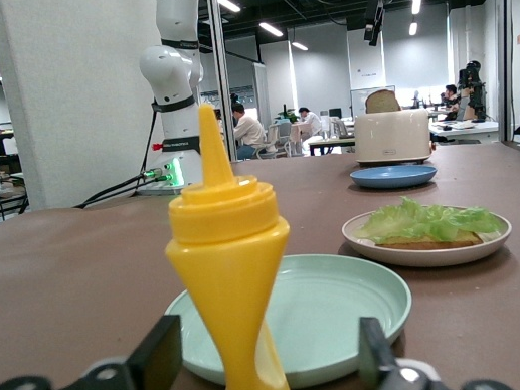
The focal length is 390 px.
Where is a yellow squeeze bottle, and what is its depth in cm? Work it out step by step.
Position in the image: (225, 248)
Opposite edges: (177, 271), (279, 265)
Apparent span = √((279 - 177)² + (271 - 265)²) = 102 px
Actual span ≈ 3.4 cm
Distance = focal length · actual span / apparent span = 390 · 3.4 / 102 = 13.0 cm
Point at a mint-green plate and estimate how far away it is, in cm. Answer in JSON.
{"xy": [321, 296], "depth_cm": 36.3}
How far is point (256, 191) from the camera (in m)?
0.132
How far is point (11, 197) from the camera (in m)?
1.451
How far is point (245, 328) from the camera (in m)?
0.131
